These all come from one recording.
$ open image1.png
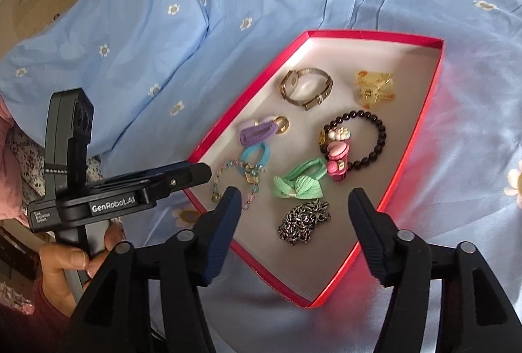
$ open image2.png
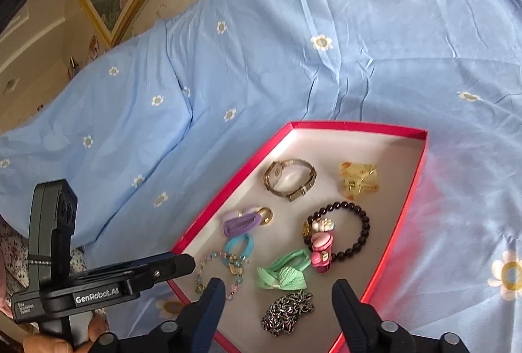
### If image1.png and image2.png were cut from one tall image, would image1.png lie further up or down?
down

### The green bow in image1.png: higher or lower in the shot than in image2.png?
higher

